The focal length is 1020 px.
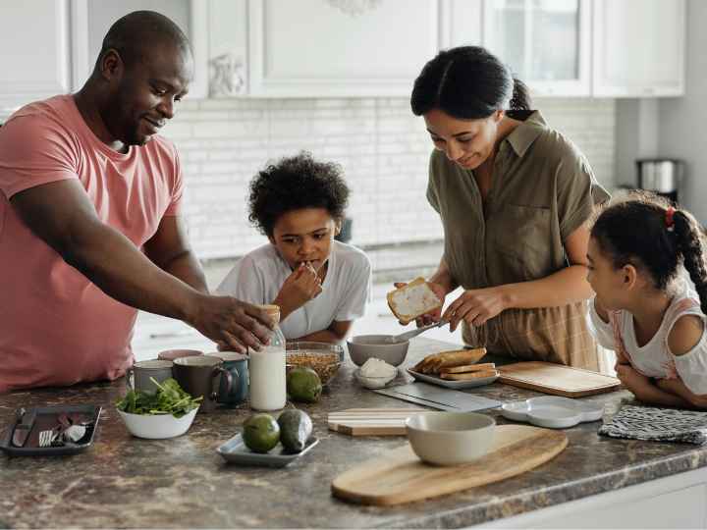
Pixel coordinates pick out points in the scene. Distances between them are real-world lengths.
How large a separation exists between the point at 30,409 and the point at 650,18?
4.40 meters

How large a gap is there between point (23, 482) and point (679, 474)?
1.17 meters

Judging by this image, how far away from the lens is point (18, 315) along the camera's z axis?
233 cm

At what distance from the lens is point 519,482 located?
5.64ft

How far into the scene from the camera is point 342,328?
2.94 meters

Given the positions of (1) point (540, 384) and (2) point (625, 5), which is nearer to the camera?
(1) point (540, 384)

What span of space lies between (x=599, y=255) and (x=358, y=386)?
634mm

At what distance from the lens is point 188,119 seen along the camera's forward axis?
184 inches

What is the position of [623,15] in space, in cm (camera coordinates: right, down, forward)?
(142, -132, 537)

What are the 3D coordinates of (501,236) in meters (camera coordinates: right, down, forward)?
(0.41, -0.08, 2.80)

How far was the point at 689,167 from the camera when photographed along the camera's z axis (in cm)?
576

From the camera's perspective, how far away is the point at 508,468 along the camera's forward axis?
1744 mm

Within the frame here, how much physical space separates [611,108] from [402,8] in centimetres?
197

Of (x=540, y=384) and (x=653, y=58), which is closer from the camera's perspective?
(x=540, y=384)

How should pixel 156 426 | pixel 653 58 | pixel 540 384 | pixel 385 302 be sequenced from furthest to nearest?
pixel 653 58 > pixel 385 302 > pixel 540 384 > pixel 156 426

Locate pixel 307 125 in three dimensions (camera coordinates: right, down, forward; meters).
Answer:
(-0.22, -0.69, 5.00)

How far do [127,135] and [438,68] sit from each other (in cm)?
81

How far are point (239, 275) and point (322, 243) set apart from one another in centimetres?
27

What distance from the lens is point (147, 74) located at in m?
2.27

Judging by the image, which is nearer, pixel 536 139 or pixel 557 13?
pixel 536 139

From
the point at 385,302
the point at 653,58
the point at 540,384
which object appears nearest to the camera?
the point at 540,384

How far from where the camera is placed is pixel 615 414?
6.99 ft

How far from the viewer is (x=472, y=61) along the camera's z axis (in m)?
2.58
